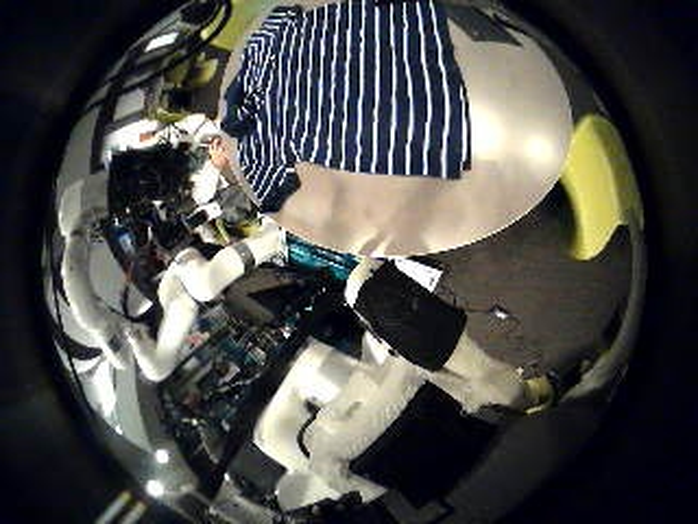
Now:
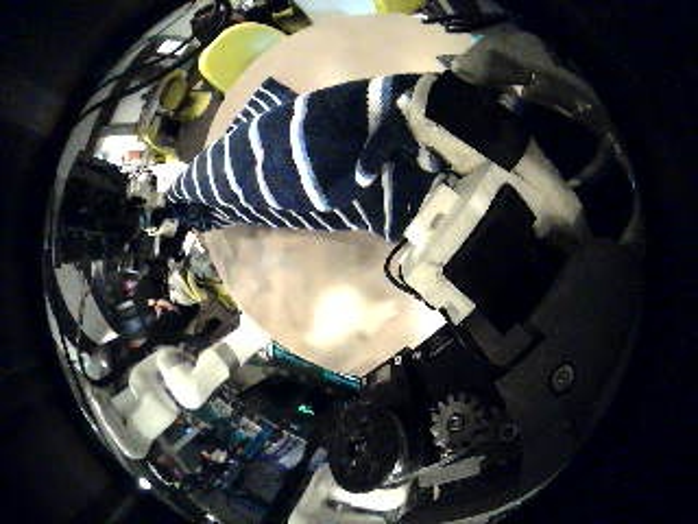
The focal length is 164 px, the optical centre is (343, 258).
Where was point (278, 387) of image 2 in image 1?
[291, 291]
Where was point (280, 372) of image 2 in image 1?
[295, 279]
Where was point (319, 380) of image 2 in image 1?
[329, 281]
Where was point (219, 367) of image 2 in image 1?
[235, 263]
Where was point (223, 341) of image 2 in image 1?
[241, 241]
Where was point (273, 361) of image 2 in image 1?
[288, 265]
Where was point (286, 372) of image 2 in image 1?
[301, 278]
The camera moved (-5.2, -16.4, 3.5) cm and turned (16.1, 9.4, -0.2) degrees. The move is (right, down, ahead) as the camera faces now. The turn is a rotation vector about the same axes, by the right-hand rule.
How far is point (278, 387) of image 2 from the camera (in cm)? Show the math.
Same point in image 1: (291, 291)
Lens distortion: too large to triangulate
Depth by eye ≈ 42.9 cm
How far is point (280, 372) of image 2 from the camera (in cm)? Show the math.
Same point in image 1: (295, 279)
Lens distortion: too large to triangulate
Depth by eye ≈ 48.6 cm
